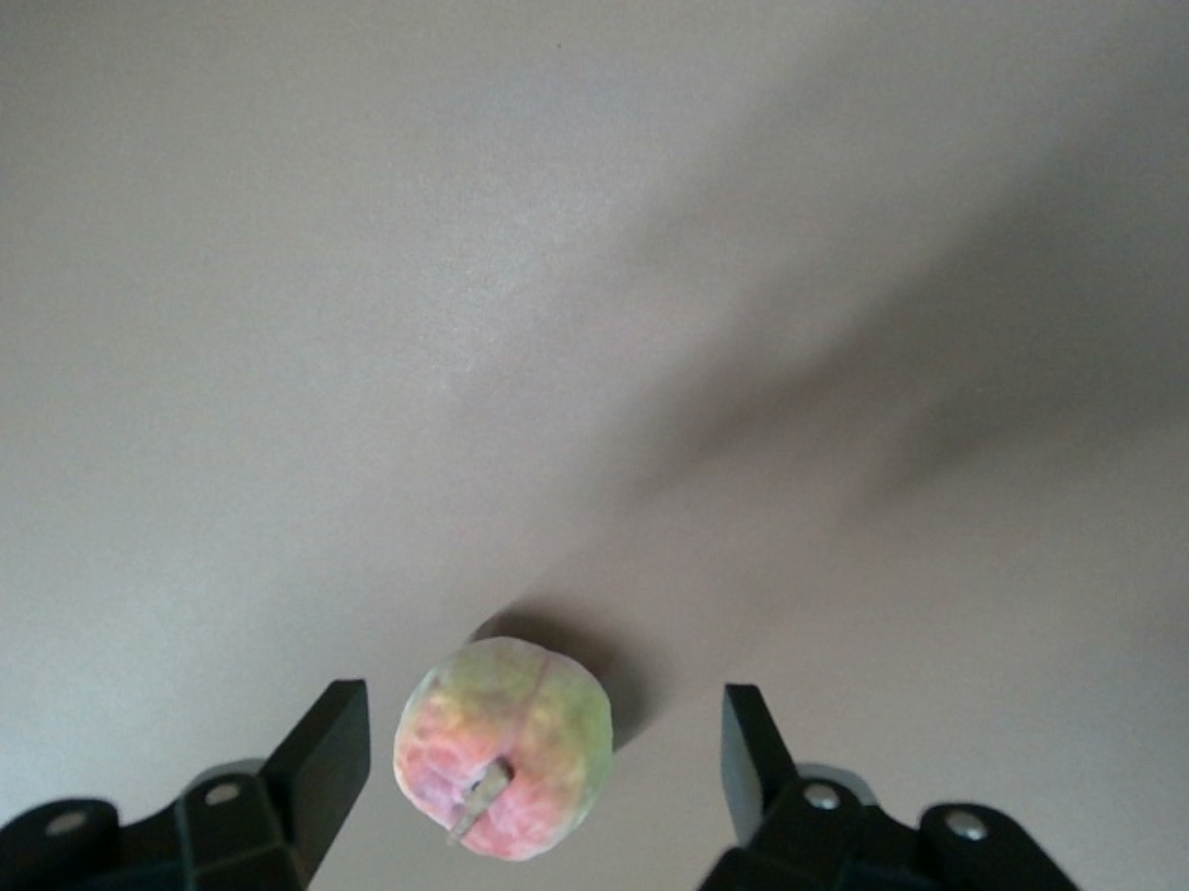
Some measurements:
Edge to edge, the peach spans 7.1 cm.
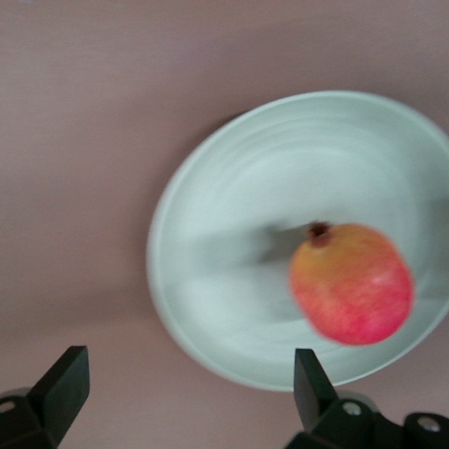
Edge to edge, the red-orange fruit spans 7.4 cm.
